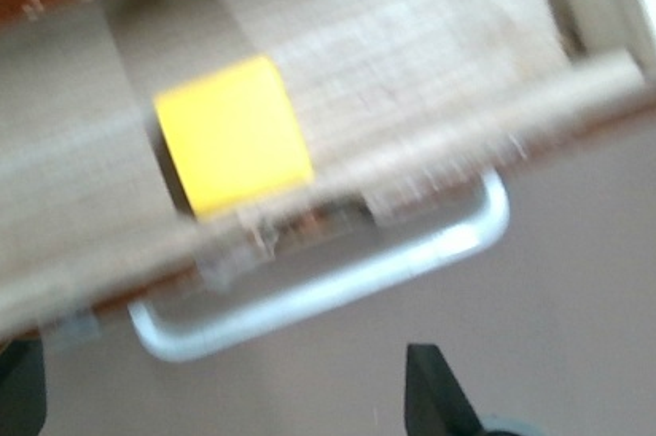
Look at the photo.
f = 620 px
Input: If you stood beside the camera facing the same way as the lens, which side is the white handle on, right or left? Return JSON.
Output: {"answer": "left"}
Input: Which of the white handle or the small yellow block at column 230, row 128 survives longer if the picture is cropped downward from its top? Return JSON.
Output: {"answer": "the white handle"}
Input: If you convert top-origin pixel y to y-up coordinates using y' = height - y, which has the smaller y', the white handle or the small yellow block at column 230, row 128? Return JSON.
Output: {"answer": "the white handle"}
